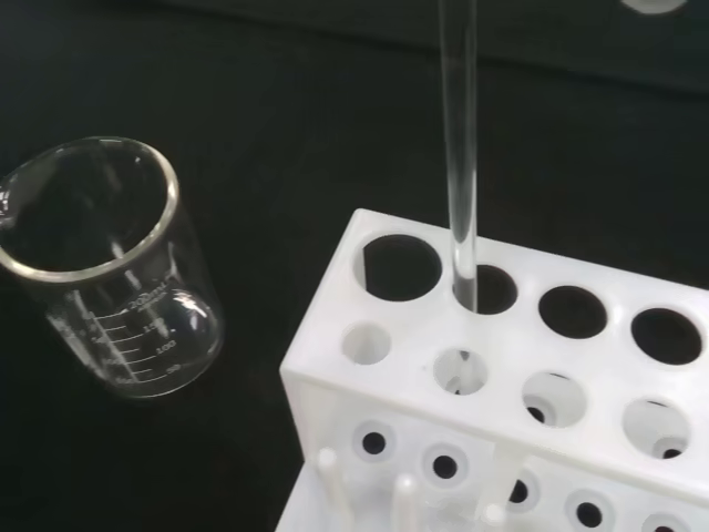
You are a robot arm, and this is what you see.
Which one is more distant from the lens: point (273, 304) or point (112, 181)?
point (273, 304)
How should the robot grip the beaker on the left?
Gently, so it doesn't break
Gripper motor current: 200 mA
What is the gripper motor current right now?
The gripper motor current is 200 mA.
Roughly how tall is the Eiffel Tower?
About 330 metres
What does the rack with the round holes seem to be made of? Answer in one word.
Plastic
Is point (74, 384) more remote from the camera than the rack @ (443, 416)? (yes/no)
Yes.
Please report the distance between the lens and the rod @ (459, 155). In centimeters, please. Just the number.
17.7
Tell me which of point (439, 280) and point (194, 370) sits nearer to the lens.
point (439, 280)
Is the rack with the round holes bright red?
No, the rack is white.
